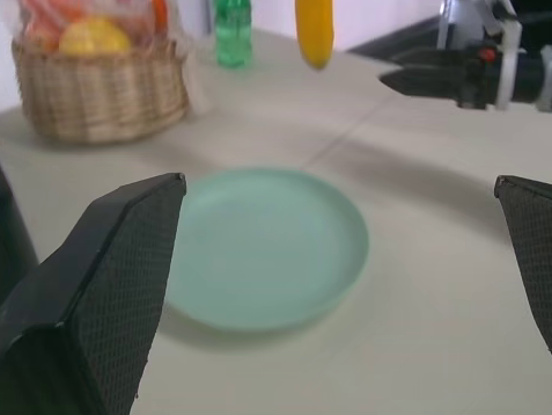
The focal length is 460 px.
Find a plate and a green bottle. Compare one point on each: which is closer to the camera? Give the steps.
Plate: at (272, 247), depth ≈ 39.6 cm
Green bottle: at (232, 1), depth ≈ 68.0 cm
Depths: 39.6 < 68.0
Closer to the camera: plate
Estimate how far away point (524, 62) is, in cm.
38.7
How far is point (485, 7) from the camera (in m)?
0.387
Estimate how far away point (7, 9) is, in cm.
47.8
